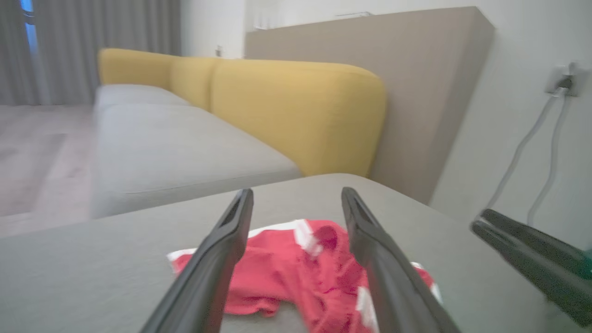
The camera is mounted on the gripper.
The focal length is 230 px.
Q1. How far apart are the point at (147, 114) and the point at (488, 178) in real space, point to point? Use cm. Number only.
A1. 146.9

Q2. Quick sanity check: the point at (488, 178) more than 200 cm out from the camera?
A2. No

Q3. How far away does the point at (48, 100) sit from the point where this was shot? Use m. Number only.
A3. 2.476

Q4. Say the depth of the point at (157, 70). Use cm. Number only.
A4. 227.7

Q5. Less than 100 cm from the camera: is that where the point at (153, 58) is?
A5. No

